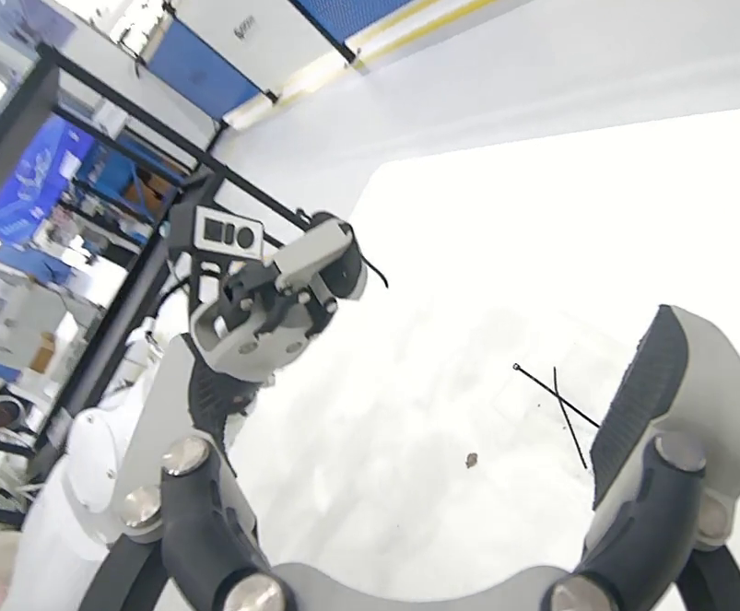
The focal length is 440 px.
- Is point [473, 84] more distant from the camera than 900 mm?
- yes
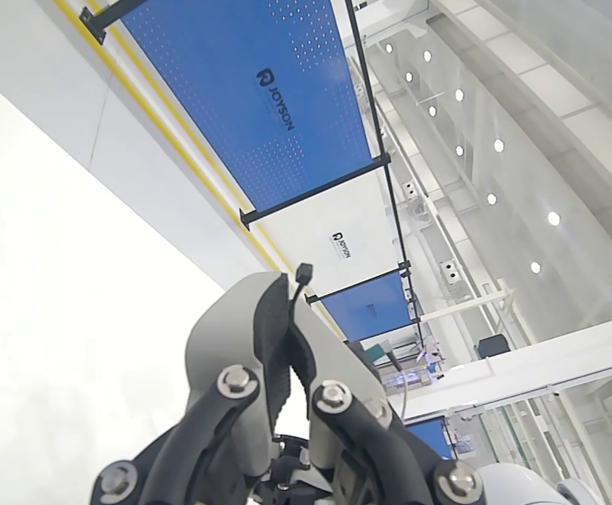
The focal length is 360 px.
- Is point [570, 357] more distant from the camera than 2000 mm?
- yes
